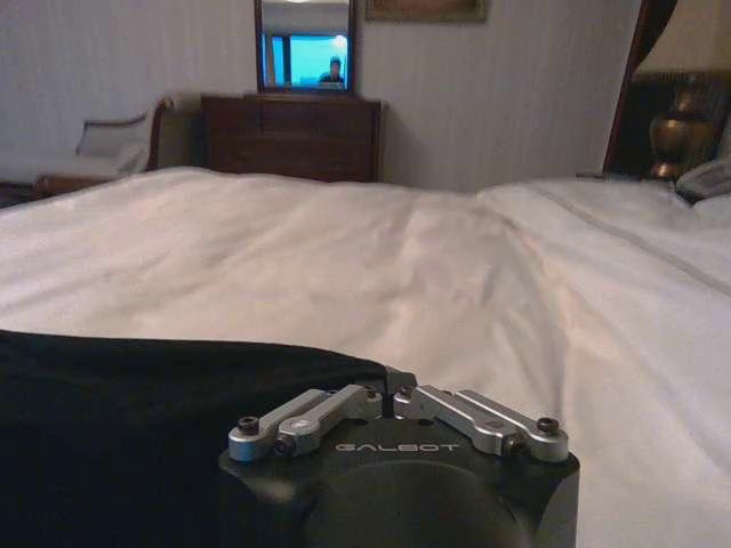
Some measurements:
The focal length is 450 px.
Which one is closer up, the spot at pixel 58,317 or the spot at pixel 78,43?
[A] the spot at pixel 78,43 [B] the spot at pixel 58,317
B
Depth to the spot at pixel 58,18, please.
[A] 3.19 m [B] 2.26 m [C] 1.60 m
A
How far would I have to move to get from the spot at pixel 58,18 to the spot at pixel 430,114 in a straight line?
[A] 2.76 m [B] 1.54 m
A
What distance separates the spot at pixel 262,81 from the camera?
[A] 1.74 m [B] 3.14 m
B
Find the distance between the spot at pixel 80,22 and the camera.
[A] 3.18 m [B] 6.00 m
A
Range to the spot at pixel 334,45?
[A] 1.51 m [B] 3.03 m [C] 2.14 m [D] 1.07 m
B
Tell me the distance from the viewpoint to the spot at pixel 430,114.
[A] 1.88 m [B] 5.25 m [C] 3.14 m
C
